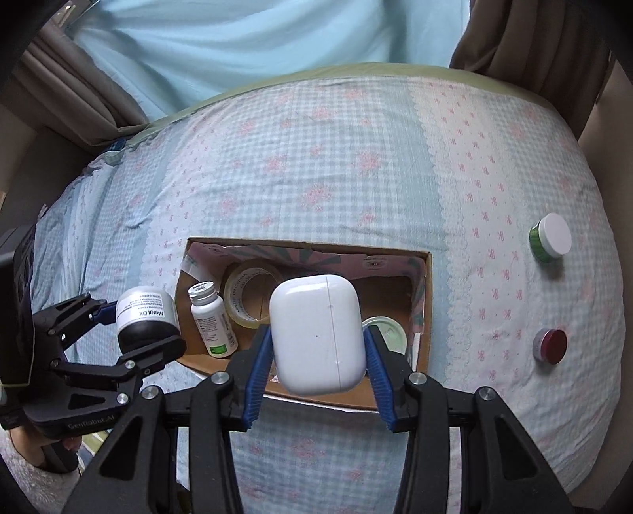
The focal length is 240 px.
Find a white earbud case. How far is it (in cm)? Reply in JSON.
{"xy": [319, 334], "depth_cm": 8.9}
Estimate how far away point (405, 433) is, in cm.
25.5
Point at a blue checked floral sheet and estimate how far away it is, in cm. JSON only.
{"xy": [336, 166], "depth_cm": 36.6}
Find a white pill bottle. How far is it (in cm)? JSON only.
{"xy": [212, 320], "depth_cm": 28.7}
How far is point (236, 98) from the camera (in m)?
0.479
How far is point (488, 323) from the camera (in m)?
0.262
